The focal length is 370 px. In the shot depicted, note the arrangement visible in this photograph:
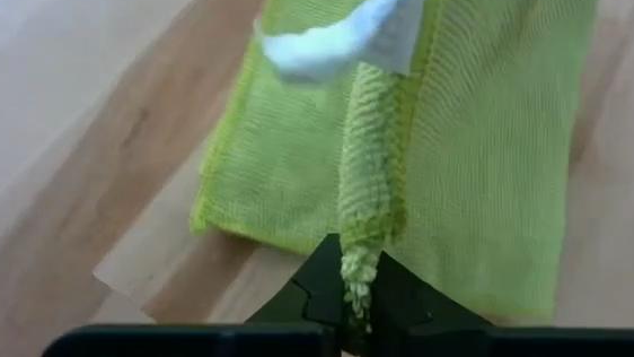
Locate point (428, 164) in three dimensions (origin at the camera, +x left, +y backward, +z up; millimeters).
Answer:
(-41, -135, 5)

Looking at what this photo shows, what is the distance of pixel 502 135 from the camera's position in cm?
14.7

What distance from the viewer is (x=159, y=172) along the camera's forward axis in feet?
0.470

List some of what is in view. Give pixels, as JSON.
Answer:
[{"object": "white tag", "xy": [338, 34]}]

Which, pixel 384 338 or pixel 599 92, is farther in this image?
pixel 599 92

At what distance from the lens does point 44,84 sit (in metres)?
0.146

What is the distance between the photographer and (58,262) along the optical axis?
0.131 meters

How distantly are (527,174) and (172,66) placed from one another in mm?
155

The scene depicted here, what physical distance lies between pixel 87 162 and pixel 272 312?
4.62 inches

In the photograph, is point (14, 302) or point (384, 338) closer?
point (384, 338)

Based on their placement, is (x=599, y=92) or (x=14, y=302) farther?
(x=599, y=92)

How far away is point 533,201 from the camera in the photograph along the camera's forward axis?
0.149 m

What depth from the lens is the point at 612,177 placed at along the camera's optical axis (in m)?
0.169

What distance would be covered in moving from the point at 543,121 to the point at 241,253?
13.6 cm

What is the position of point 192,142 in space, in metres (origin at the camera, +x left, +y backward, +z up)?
(0.050, -0.148, 0.014)

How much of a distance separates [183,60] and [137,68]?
0.062ft

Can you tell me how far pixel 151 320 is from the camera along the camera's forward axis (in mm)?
130

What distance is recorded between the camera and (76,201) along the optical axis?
13.7 centimetres
